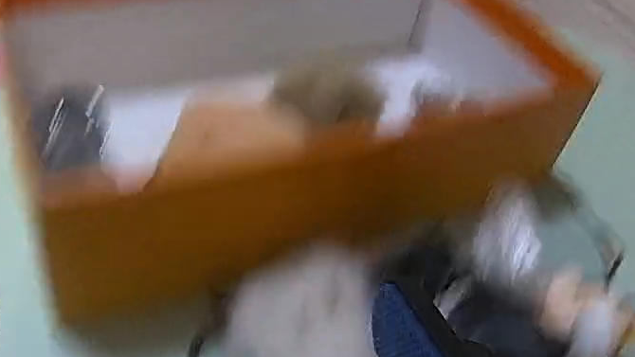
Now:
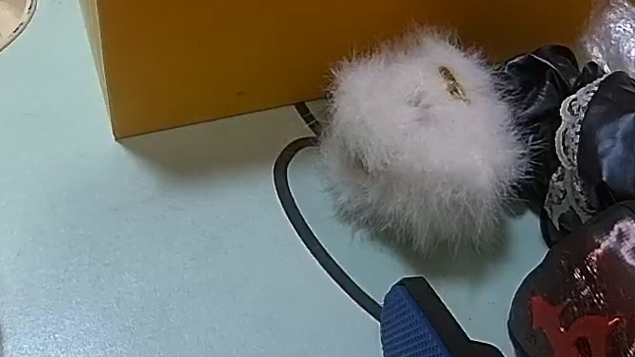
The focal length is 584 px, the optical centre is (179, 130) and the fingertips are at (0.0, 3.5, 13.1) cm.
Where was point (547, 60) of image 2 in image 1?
[426, 261]
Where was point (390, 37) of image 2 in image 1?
[290, 248]
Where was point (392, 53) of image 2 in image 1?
[286, 271]
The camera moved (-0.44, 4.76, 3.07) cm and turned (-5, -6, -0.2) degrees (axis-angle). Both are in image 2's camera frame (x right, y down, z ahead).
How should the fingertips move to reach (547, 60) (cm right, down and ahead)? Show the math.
Same point in image 1: (426, 261)
Lens distortion: too large to triangulate
Depth by eye: about 13.9 cm
Right of the camera: about 10.3 cm
Down from the camera: about -2.0 cm
Offset = (right, down, depth) - fingertips = (10.3, -2.0, 13.9) - (0.0, 3.5, 13.1) = (10.3, -5.5, 0.8) cm
Is that point where the fingertips would close? no
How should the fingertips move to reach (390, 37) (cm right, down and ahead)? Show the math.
Same point in image 1: (290, 248)
Lens distortion: large, but it has little effect on this depth
Without the rotation = (290, 248) rotated by (5, 6, 0.2) degrees = (353, 199)
Parallax in y = 199 - 37 = 162 px
Pixels from centre = 199 - 130 = 69 px
Depth = (focal length * move down - pixels from centre * move ahead) / parallax = (584 * 4.76 - 69 * 3.07) / 162 = (2779.84 - 211.83) / 162 = 2568.01 / 162 = 15.9 cm
Right of the camera: about 6.1 cm
Down from the camera: about -2.7 cm
Offset = (right, down, depth) - fingertips = (6.1, -2.7, 15.9) - (0.0, 3.5, 13.1) = (6.1, -6.2, 2.8) cm
Is that point where the fingertips would close? no
